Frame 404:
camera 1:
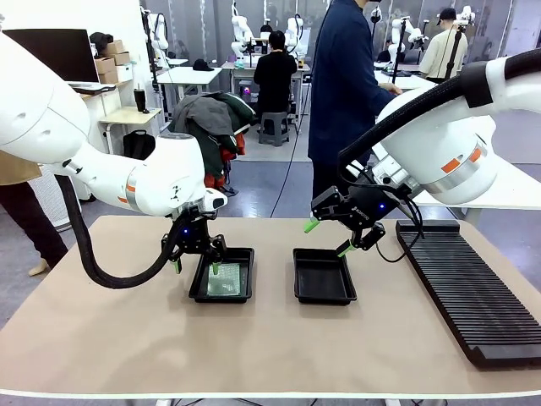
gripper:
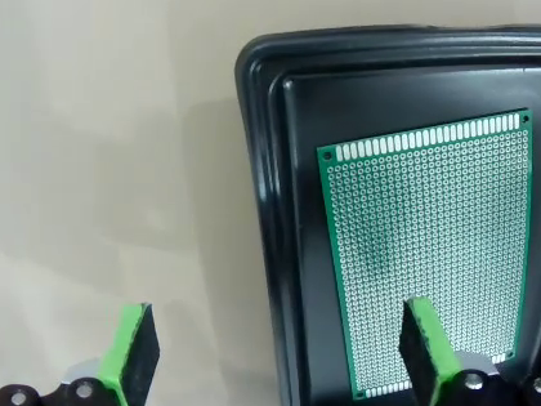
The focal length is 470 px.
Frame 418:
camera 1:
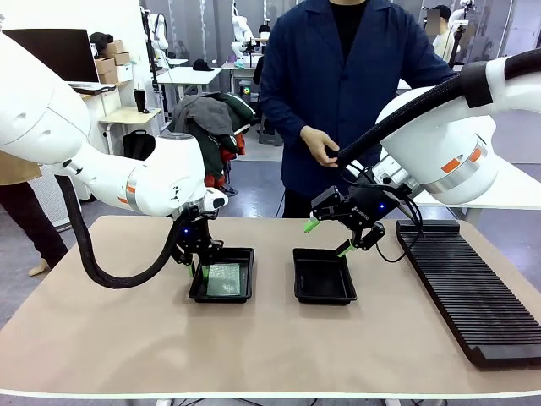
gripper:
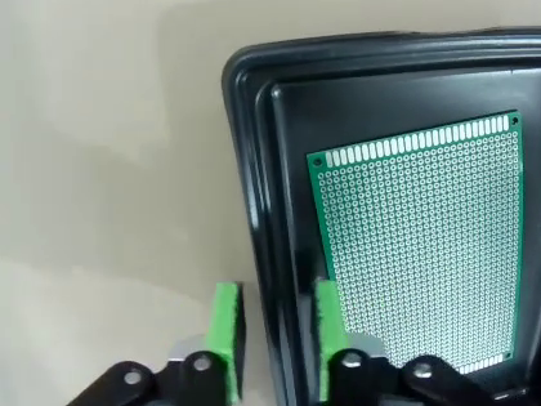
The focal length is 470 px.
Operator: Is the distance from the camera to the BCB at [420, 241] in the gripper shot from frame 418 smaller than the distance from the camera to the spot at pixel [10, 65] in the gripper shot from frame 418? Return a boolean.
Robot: False
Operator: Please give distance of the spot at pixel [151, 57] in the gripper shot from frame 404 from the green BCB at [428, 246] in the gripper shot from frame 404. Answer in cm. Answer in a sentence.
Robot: The actual distance between the spot at pixel [151, 57] in the gripper shot from frame 404 and the green BCB at [428, 246] in the gripper shot from frame 404 is close to 11.9 cm.
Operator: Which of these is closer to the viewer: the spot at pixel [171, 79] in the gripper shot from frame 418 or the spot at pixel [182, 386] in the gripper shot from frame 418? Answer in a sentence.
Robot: Between the spot at pixel [182, 386] in the gripper shot from frame 418 and the spot at pixel [171, 79] in the gripper shot from frame 418, the nearer to the camera turns out to be the spot at pixel [182, 386] in the gripper shot from frame 418.
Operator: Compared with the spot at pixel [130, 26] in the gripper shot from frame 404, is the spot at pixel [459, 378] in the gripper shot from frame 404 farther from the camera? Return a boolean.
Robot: False
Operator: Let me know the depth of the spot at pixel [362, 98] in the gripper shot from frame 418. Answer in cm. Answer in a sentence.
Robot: From the lens, the spot at pixel [362, 98] in the gripper shot from frame 418 is about 14.7 cm away.
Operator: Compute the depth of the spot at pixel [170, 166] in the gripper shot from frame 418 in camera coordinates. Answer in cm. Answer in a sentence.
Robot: The z-distance from the camera to the spot at pixel [170, 166] in the gripper shot from frame 418 is 15.4 cm.
